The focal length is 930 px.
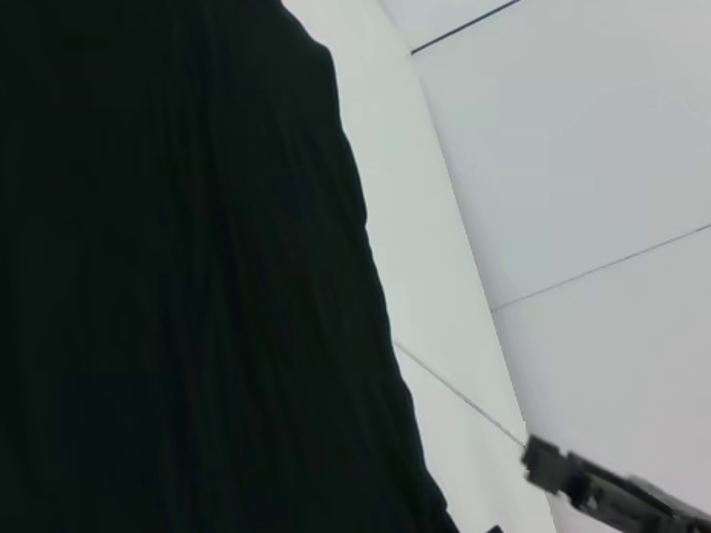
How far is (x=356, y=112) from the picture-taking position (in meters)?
0.834

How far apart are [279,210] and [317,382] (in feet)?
0.364

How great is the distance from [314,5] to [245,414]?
0.514 meters

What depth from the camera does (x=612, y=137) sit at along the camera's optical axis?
107.1cm

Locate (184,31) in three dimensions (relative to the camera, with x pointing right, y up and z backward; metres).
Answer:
(-0.098, 0.135, -0.532)

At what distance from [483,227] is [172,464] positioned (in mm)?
787

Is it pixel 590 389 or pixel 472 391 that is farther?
pixel 590 389

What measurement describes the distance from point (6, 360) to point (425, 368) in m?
0.475

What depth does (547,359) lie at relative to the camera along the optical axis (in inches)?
39.99

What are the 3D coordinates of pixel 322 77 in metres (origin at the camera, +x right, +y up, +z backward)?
(-0.027, 0.153, -0.752)

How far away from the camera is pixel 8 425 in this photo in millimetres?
284

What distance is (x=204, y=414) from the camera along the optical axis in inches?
15.47

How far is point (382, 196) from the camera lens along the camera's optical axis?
80.0 centimetres

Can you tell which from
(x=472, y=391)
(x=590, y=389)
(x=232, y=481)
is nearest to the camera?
(x=232, y=481)

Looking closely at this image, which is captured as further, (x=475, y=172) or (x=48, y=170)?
(x=475, y=172)

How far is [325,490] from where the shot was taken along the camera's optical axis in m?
0.470

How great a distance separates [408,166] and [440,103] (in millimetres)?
268

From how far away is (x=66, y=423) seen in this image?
31.0 cm

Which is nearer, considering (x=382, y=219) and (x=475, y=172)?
(x=382, y=219)

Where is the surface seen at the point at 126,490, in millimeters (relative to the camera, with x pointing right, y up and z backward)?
(-79, -78, -324)

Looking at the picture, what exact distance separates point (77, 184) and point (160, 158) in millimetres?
80

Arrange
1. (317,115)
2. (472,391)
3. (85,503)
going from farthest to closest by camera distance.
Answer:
(472,391) > (317,115) > (85,503)

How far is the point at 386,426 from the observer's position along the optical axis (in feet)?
1.901
